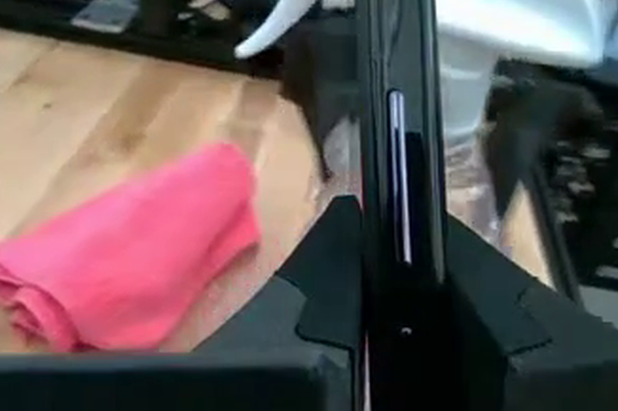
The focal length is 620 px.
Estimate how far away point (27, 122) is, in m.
0.511
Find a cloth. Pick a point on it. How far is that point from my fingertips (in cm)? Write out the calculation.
Where the fingertips would meet: at (392, 231), depth ~ 11.0 cm
Cloth: at (99, 279), depth ~ 32.9 cm
Ahead = object depth - fingertip depth = 32.9 - 11.0 = 21.9 cm
Right of the fingertips ~ -13.7 cm
Down from the fingertips ~ 6.4 cm
Distance = sqrt(ahead**2 + right**2 + down**2) = sqrt(21.9**2 + (-13.7)**2 + 6.4**2) = 26.6 cm
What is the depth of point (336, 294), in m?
0.069
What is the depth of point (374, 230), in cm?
8.1
